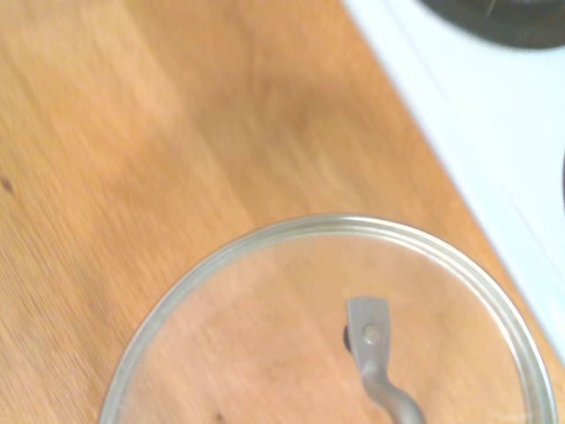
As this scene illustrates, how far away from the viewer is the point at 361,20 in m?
0.299

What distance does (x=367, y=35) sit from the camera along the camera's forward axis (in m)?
0.299
